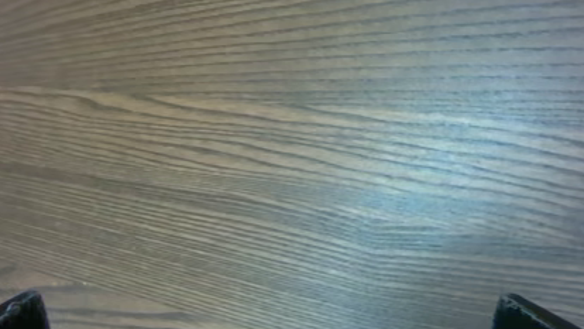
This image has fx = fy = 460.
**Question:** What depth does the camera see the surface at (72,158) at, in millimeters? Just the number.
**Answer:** 393

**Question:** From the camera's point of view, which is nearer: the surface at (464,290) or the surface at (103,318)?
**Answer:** surface at (464,290)

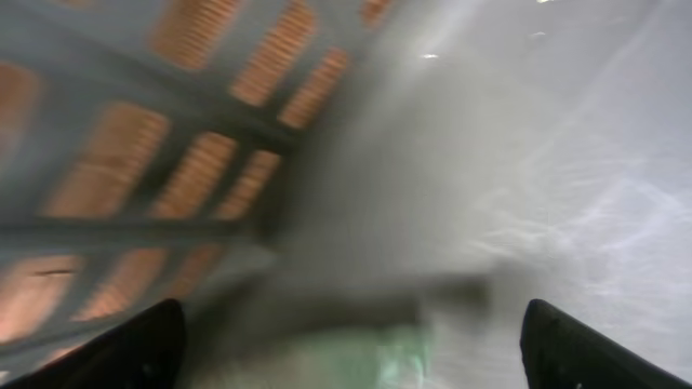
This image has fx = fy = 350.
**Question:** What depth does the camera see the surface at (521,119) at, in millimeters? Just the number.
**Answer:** 117

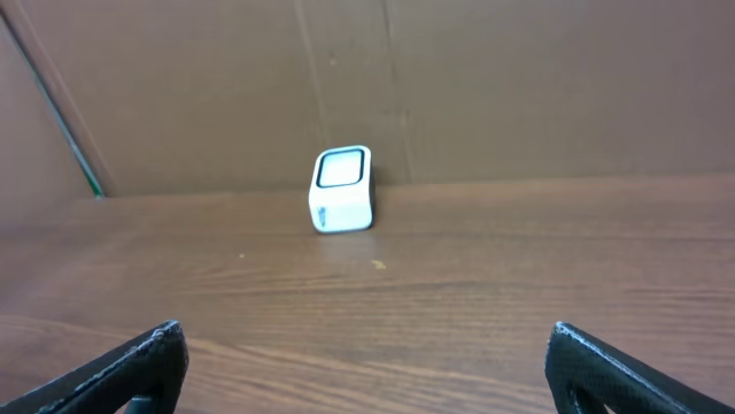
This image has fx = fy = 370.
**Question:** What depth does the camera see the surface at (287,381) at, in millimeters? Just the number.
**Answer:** 336

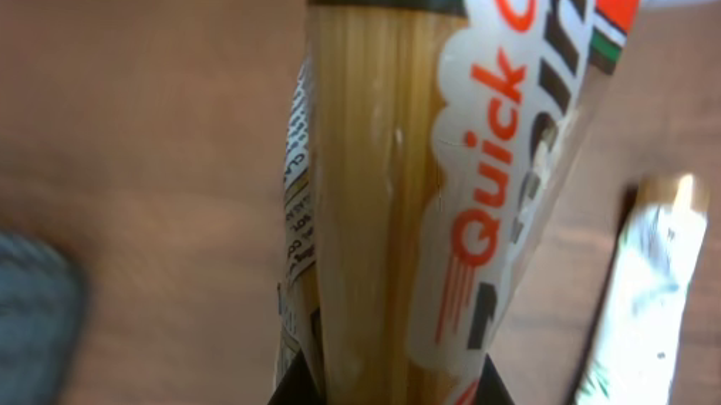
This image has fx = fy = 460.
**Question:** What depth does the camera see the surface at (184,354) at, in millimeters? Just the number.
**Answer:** 373

